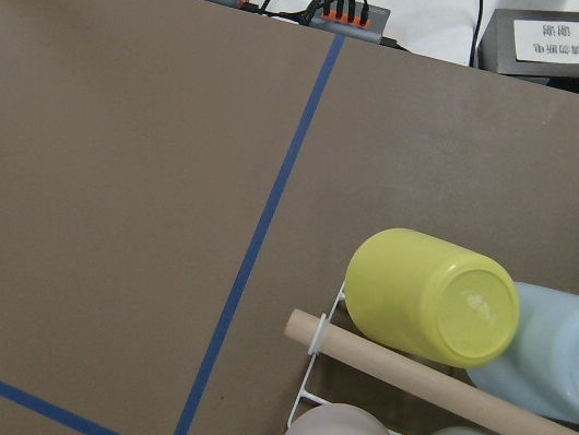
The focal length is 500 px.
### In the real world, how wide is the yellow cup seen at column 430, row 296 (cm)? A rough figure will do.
Just about 6 cm.

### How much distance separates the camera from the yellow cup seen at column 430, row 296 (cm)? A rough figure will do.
It's 24 cm away.

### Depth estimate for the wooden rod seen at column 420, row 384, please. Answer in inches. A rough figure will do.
It's about 9 in away.

